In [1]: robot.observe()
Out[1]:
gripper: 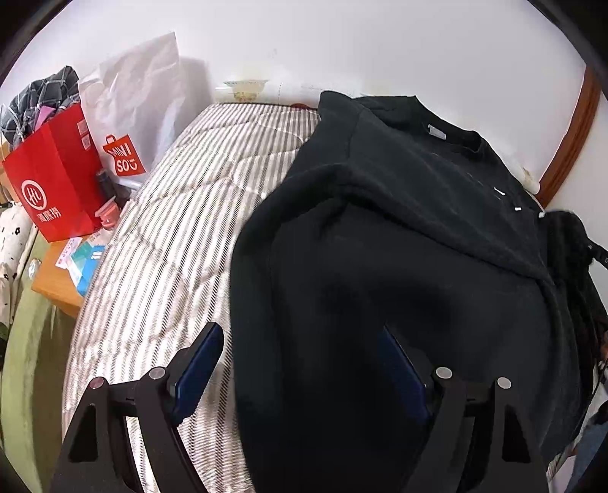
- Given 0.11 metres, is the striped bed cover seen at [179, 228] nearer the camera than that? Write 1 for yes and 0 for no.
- 0
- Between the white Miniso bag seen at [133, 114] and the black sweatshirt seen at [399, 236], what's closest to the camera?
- the black sweatshirt
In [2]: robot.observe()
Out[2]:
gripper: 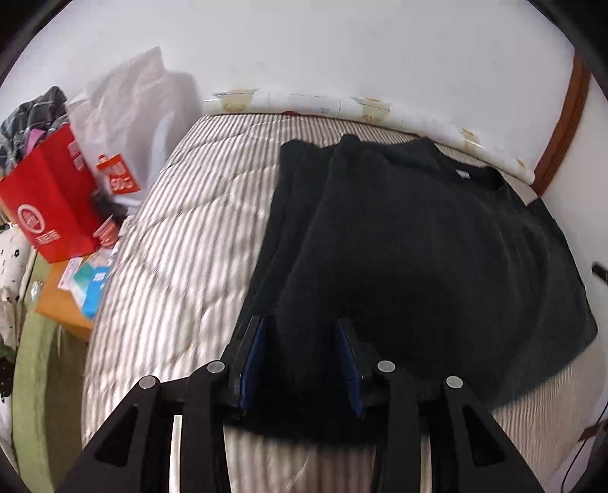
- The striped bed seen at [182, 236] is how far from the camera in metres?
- 0.188 metres
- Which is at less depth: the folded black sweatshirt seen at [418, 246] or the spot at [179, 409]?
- the spot at [179, 409]
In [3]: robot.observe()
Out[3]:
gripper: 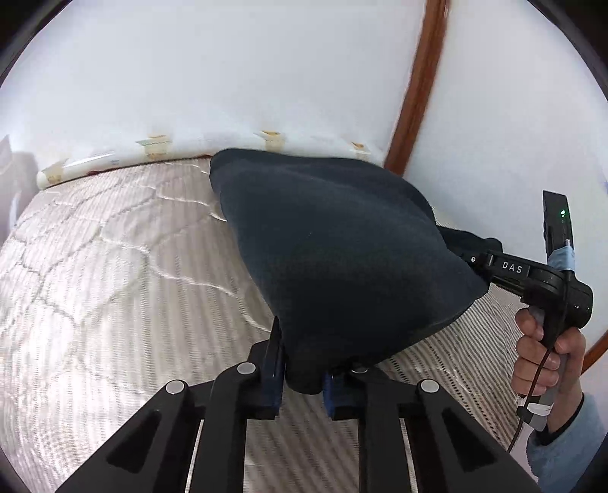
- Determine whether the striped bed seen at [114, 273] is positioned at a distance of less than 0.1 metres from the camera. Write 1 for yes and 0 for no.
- 0
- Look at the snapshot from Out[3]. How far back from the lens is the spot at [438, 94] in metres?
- 0.395 metres
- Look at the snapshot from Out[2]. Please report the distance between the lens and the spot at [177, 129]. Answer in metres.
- 0.343 metres
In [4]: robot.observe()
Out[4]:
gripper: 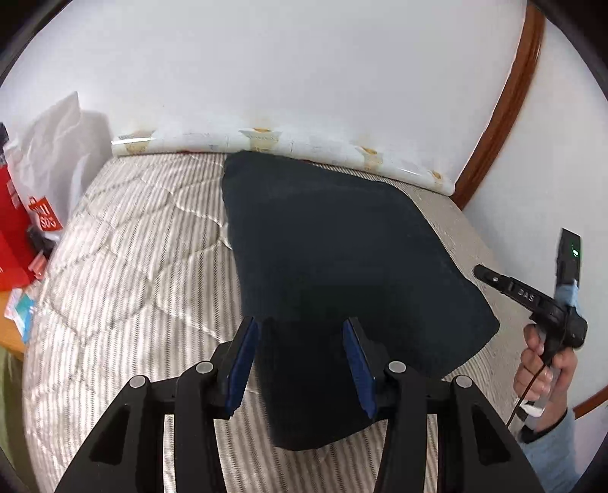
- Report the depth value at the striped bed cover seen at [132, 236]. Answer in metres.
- 0.235 metres
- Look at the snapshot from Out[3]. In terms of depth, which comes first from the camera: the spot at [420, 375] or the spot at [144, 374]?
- the spot at [144, 374]
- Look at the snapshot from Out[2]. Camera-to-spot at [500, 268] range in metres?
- 0.176 metres
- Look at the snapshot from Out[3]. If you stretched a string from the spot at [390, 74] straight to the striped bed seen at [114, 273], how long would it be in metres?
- 0.604 metres
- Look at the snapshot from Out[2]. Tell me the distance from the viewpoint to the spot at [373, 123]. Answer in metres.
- 0.370 metres
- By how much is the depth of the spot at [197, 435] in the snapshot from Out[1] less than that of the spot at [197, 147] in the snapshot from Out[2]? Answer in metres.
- 0.186 metres
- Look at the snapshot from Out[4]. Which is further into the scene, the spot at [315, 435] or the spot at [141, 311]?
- the spot at [141, 311]
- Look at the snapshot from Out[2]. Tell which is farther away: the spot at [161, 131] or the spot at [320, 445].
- the spot at [161, 131]
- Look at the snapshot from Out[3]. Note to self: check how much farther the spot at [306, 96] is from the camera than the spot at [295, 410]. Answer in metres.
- 0.252 metres
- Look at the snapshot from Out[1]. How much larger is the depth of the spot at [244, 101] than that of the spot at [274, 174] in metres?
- 0.113 metres
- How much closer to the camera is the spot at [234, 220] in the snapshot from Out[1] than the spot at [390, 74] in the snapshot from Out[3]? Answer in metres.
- 0.181 metres
